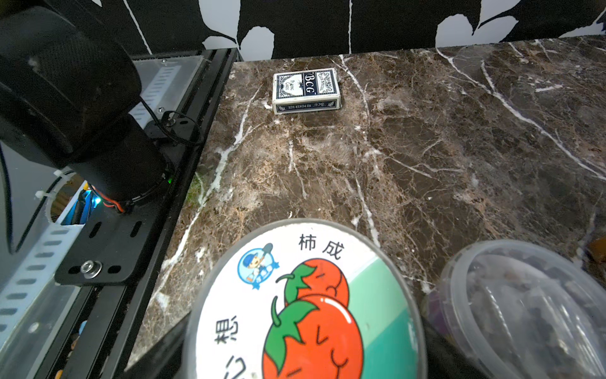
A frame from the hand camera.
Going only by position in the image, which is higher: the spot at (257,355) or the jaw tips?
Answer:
the jaw tips
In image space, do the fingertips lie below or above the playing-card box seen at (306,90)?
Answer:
below
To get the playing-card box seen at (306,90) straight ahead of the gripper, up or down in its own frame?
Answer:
up
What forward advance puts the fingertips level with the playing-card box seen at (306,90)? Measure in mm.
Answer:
248
